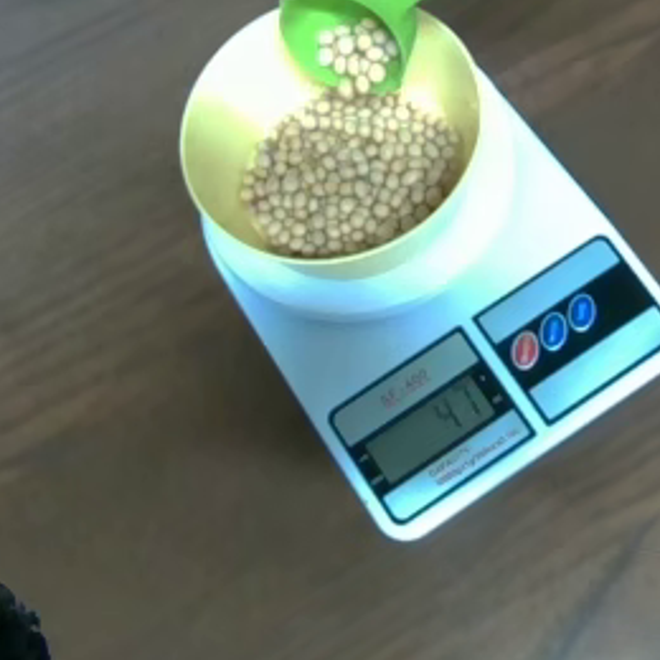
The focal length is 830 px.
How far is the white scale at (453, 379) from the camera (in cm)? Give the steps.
Real size: about 15.1 cm
Opposite edges: (295, 395), (588, 200)
Apparent size = sqrt((588 - 295)^2 + (395 - 200)^2) = 352 px
Depth = focal length * real size / apparent size = 830 * 15.1 / 352 = 35.6 cm
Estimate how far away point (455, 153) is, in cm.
34.5
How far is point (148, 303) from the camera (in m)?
0.39
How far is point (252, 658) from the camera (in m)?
0.33
